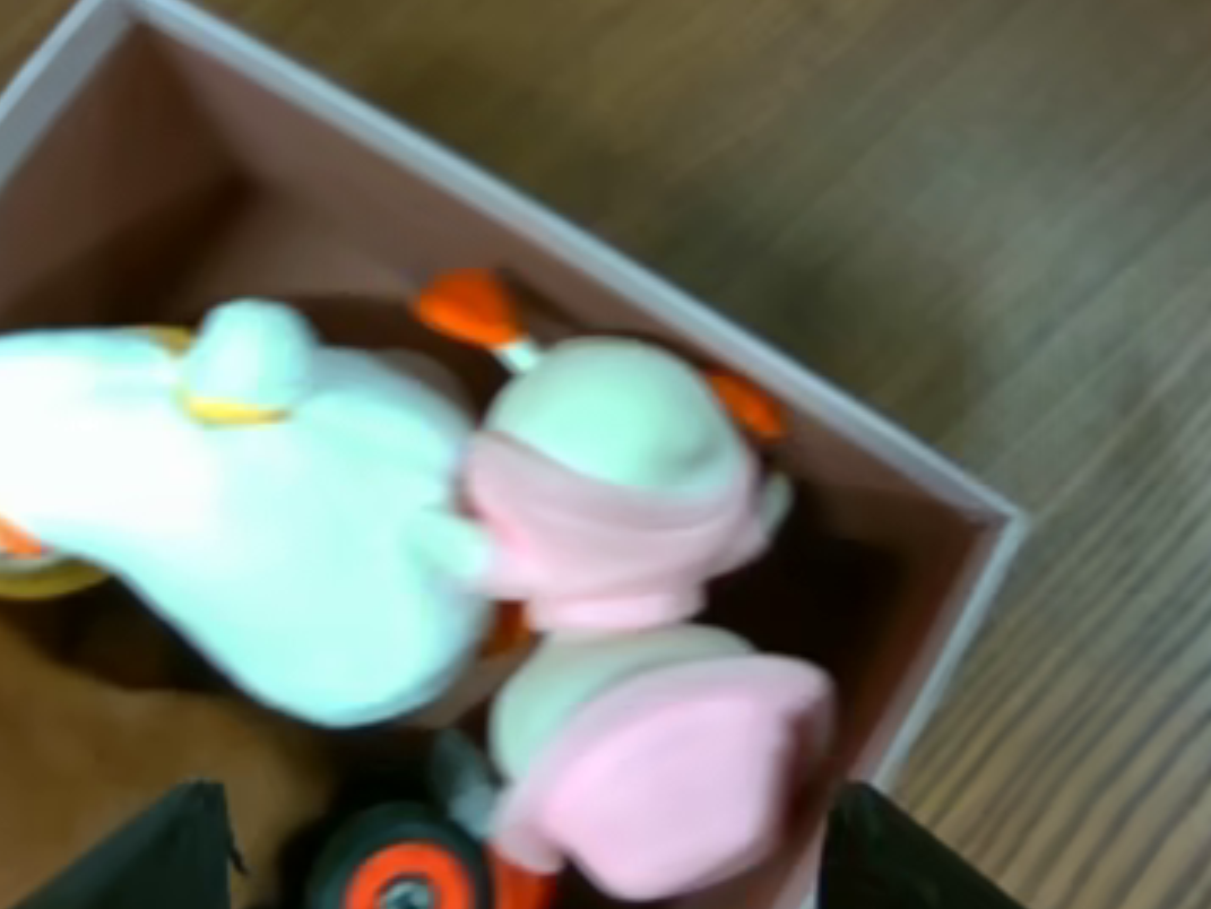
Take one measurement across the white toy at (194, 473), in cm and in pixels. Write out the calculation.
Real size ≈ 5.9 cm
Edge pixels: (147, 597), (260, 303)
Apparent size = √((260 − 147)² + (597 − 303)²) = 315 px
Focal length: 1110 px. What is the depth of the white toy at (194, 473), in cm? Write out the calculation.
Distance = focal length × real size ÷ apparent size = 1110 × 5.9 ÷ 315 = 20.8 cm
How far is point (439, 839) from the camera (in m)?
0.20
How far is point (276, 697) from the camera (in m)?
0.21
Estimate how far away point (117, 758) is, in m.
0.20
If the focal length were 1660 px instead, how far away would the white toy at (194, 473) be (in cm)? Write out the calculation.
Distance = focal length × real size ÷ apparent size = 1660 × 5.9 ÷ 315 = 31.1 cm
